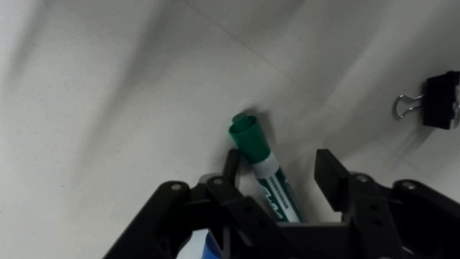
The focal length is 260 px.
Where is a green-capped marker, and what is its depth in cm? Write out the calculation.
Position in the image: (275, 183)
Opposite edges: (254, 175), (278, 164)
Apparent size = √((278 - 254)² + (175 - 164)²) = 26 px
True size ≈ 1.6 cm
Depth = focal length × true size / apparent size = 260 × 1.6 / 26 = 16.0 cm
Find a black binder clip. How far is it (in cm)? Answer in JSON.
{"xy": [440, 100], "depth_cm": 16.1}
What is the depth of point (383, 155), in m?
0.185
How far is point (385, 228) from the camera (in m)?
0.085
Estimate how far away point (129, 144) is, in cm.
15.1
